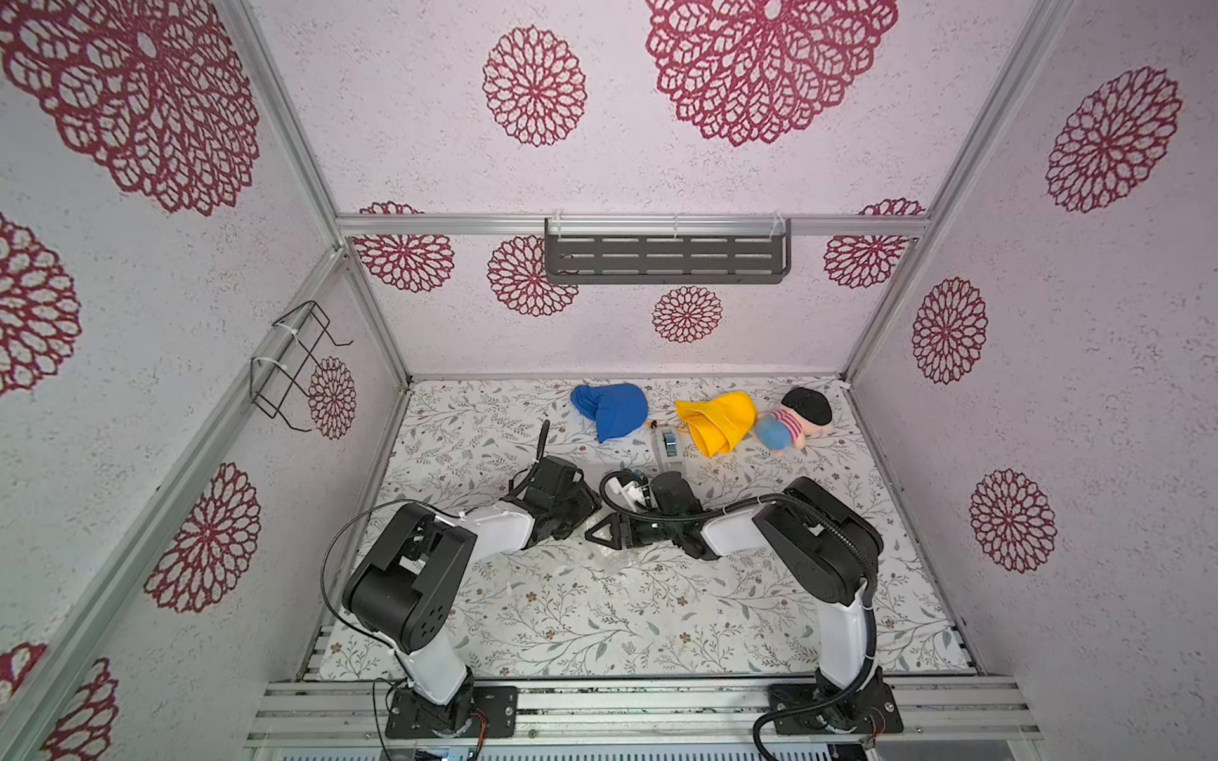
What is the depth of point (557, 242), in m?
0.95
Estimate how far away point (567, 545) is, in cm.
93.9
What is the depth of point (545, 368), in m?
1.27
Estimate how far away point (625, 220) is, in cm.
93.3
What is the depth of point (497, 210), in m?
0.94
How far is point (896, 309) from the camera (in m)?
1.09
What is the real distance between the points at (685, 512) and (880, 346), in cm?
73.6
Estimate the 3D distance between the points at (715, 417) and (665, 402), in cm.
15.6
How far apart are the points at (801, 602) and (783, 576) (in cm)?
5.4
